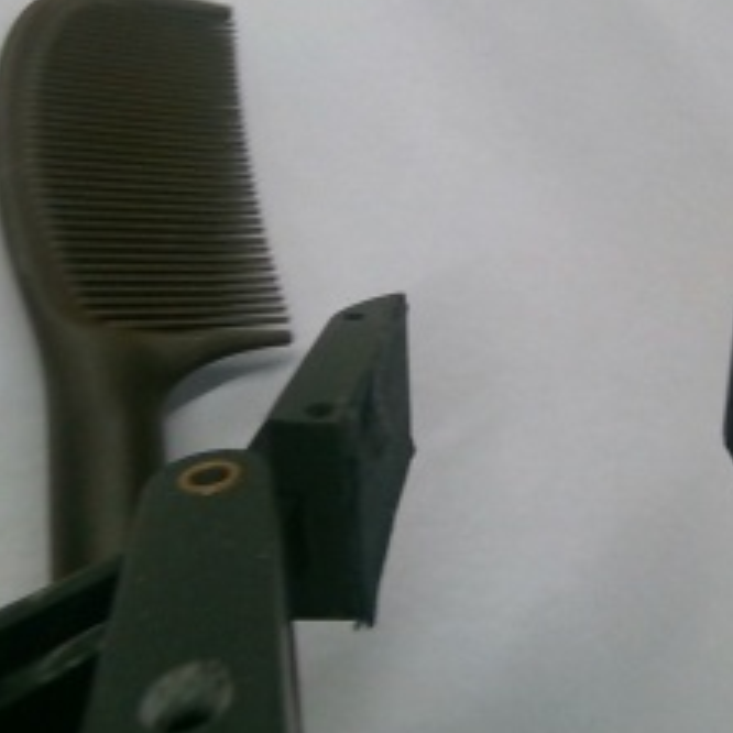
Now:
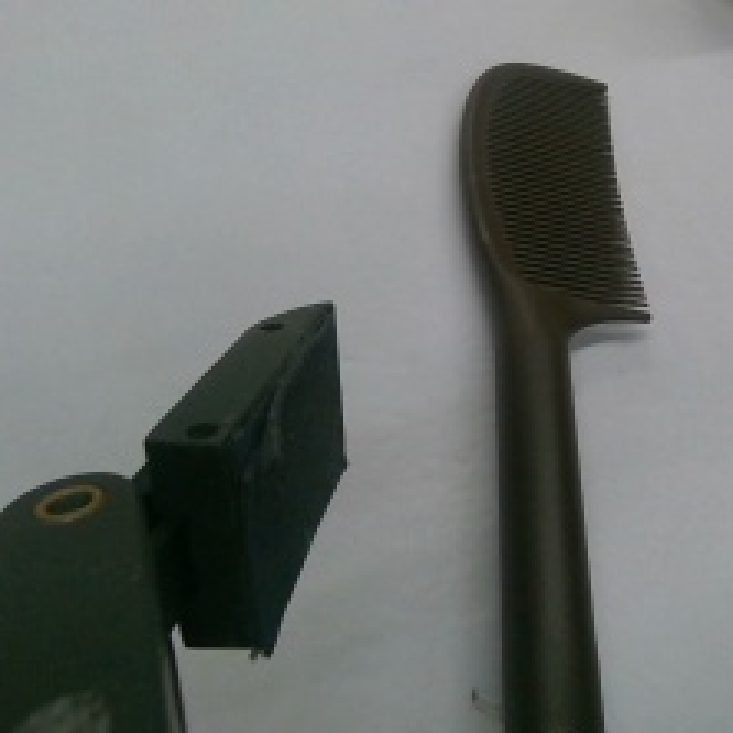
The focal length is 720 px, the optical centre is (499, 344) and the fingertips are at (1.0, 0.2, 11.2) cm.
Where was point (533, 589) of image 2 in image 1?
out of view
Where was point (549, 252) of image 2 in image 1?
[133, 269]
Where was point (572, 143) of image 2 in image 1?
[176, 98]
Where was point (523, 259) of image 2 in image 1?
[89, 287]
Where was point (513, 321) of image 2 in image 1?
[70, 390]
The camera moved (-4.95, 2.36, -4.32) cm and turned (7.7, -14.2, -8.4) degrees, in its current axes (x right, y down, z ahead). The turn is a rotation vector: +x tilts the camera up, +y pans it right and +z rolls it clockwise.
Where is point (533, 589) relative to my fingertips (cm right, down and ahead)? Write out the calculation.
Match in image 1: out of view, so can't triangulate
Depth by eye ~ 15.2 cm
Right of the camera = (x - centre x) * depth / focal length = (533 - 499) * 15.2 / 720 = 0.7 cm
Down from the camera = (y - centre y) * depth / focal length = (589 - 344) * 15.2 / 720 = 5.2 cm
Offset = (right, down, depth) - fingertips = (0.7, 5.2, 15.2) - (1.0, 0.2, 11.2) = (-0.3, 5.0, 4.0) cm
Is that point where the fingertips would close? no
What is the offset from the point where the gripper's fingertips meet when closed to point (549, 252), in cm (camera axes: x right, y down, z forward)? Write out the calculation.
Match in image 1: (133, 269)
Lens distortion: small
With the camera's turn undone = (133, 269) rotated by (-7.7, 14.2, 8.4) degrees = (344, 333)
Parallax in x = 344 - 549 = -205 px
Pixels from centre = 344 - 499 = -155 px
Depth = (focal length * move right - pixels from centre * move ahead) / parallax = (720 * (-4.95) - (-155) * (-4.32)) / (-205) = (-3564 - 669.6) / (-205) = -4233.6 / (-205) = 20.7 cm
Right of the camera = (x - centre x) * depth / focal length = (549 - 499) * 20.7 / 720 = 1.4 cm
Down from the camera = (y - centre y) * depth / focal length = (252 - 344) * 20.7 / 720 = -2.6 cm
Offset = (right, down, depth) - fingertips = (1.4, -2.6, 20.7) - (1.0, 0.2, 11.2) = (0.4, -2.8, 9.5) cm
Is that point where the fingertips would close? no
